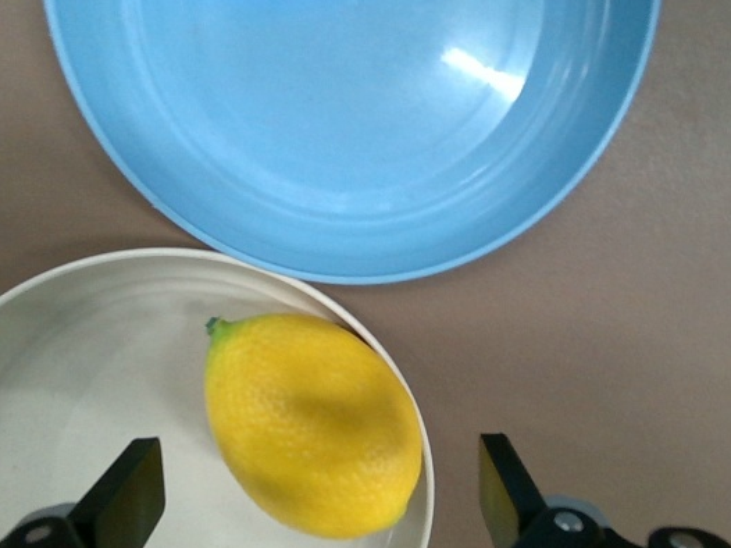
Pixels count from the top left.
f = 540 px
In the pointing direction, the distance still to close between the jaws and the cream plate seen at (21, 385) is 1.6 inches.
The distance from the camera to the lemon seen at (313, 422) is 6.6 inches.
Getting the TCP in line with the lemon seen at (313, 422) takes 0.1 inches to the left and 0.2 inches up.
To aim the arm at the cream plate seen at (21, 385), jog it 4.6 inches to the left and 0.1 inches up.
